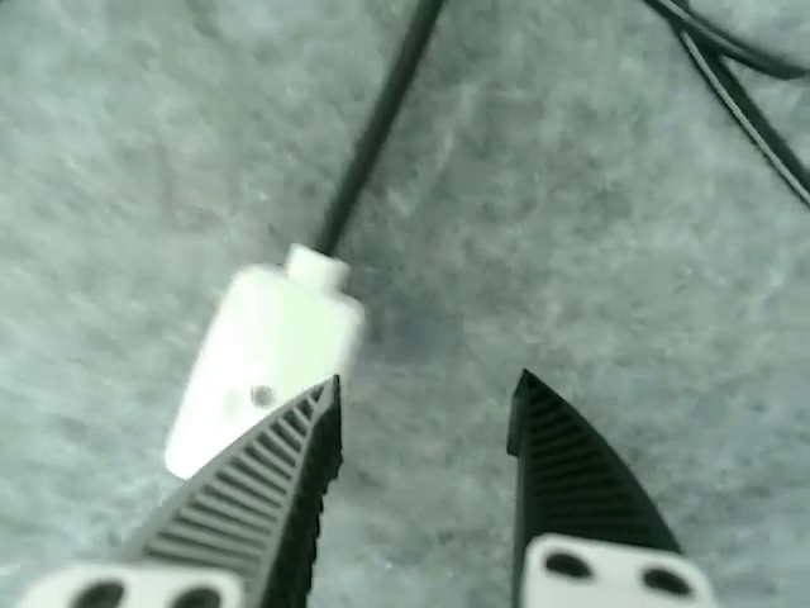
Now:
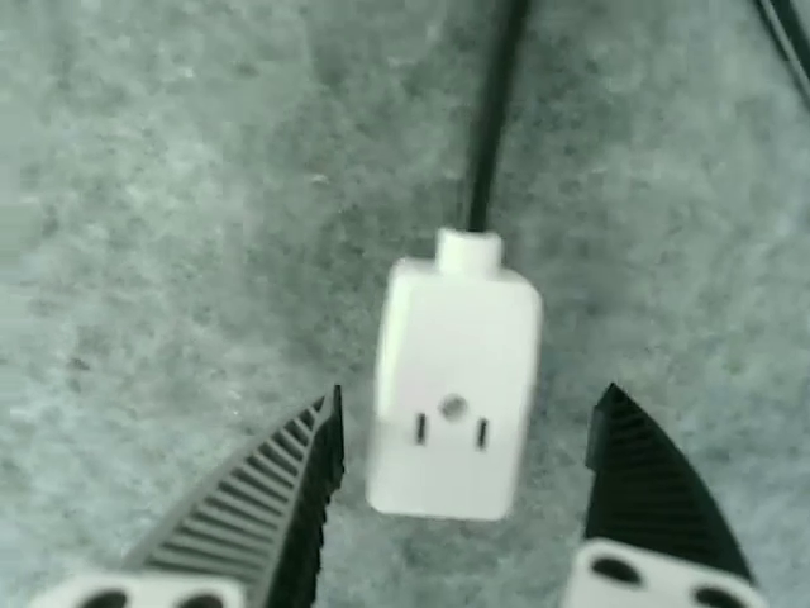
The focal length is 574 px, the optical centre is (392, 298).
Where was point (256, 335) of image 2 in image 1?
hidden
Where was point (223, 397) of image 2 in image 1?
hidden
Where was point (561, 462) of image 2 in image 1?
hidden
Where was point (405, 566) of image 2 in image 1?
out of view
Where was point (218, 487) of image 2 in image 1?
on the gripper
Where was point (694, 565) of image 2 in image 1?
on the gripper
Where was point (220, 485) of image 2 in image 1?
on the gripper
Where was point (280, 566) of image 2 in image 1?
on the gripper
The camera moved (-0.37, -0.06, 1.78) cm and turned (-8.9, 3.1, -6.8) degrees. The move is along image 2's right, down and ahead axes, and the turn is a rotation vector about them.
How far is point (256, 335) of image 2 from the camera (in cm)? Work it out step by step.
Match in image 1: hidden, so can't triangulate
Estimated depth ≈ 11.3 cm
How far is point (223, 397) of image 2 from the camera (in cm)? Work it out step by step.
Match in image 1: hidden, so can't triangulate
Estimated depth ≈ 11.8 cm
